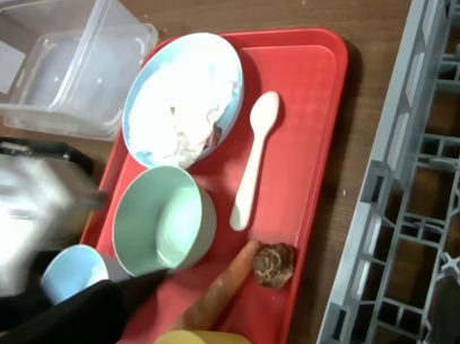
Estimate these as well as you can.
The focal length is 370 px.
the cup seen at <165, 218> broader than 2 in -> Yes
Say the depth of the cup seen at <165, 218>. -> Approx. 16.2 in
